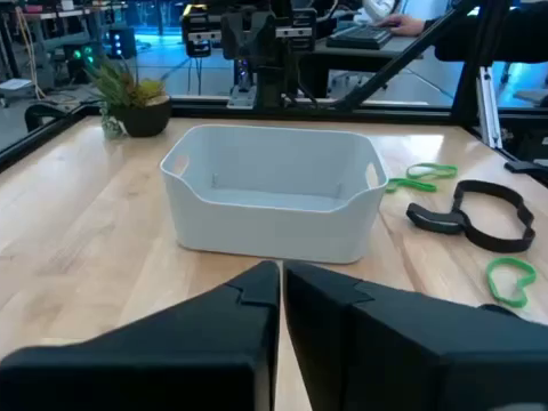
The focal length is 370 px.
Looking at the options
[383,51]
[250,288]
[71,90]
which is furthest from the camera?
[71,90]

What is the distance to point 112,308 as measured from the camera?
0.277m

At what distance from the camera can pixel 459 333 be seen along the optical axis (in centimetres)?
5.6

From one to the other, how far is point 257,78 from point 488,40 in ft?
1.289

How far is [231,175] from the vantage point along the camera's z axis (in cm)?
44.0

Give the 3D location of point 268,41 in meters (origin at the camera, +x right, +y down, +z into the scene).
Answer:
(-0.008, -0.223, 0.505)

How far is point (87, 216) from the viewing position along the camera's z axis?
38.7 cm

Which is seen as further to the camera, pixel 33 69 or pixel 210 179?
pixel 33 69

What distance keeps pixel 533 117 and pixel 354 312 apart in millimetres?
818

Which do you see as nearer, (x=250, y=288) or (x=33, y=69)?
(x=250, y=288)

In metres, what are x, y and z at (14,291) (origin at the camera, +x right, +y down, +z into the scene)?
(-0.215, 0.071, 0.285)

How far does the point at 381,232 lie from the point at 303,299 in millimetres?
321

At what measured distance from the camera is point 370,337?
6.3cm

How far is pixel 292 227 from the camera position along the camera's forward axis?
1.046ft

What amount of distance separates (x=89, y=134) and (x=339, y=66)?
2.668 feet

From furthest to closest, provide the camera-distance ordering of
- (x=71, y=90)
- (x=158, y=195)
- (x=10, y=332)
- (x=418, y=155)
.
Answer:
(x=71, y=90), (x=418, y=155), (x=158, y=195), (x=10, y=332)

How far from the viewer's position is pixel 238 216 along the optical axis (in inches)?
12.43

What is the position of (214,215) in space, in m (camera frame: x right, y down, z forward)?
(-0.052, 0.008, 0.317)

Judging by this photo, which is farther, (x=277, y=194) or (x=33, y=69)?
(x=33, y=69)

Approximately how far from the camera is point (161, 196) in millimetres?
433

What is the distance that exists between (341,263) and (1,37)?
14.006 feet

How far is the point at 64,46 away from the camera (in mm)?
3646

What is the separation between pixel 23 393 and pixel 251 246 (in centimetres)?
29.9
